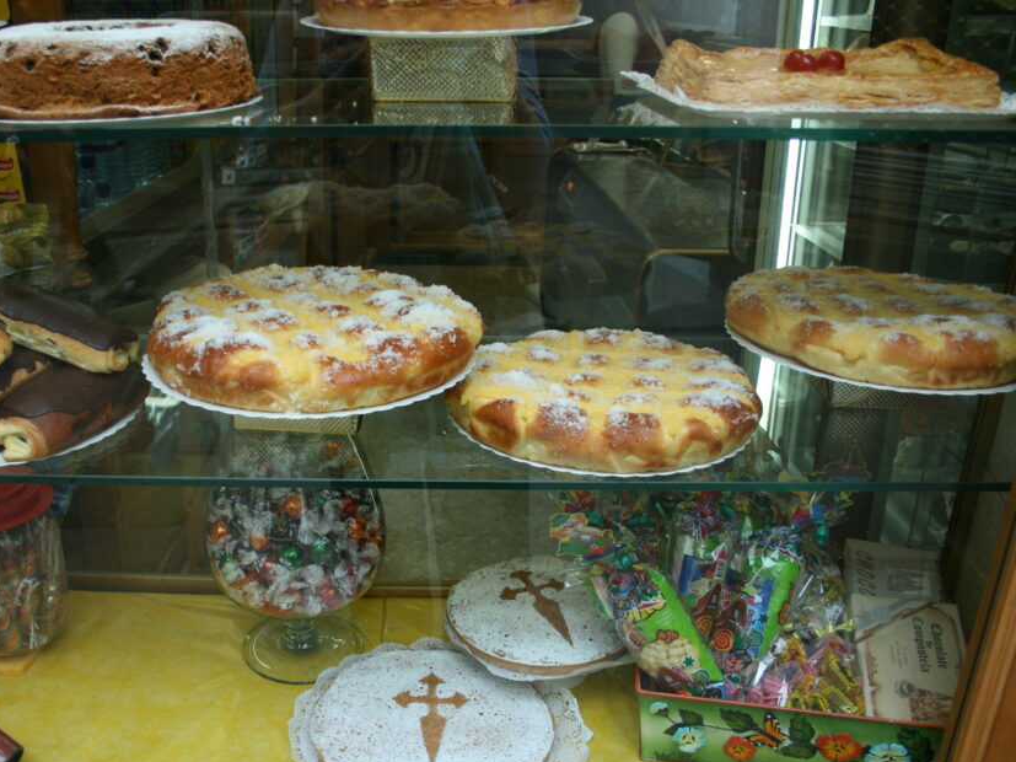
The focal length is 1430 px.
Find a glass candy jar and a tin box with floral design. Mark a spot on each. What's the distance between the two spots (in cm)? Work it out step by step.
Glass candy jar: pixel (296, 549), depth ≈ 130.9 cm
Tin box with floral design: pixel (788, 741), depth ≈ 122.2 cm
Offset in the image plane ≈ 45.1 cm
Depth offset = 130.9 − 122.2 = 8.7 cm
Total distance = √(offset in the image plane² + depth offset²) = √(45.1² + 8.7²) = 45.9 cm
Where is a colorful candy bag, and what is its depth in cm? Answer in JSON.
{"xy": [813, 644], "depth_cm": 126.8}
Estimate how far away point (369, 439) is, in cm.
122.0
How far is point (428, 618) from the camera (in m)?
1.442
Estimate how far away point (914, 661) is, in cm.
122.9
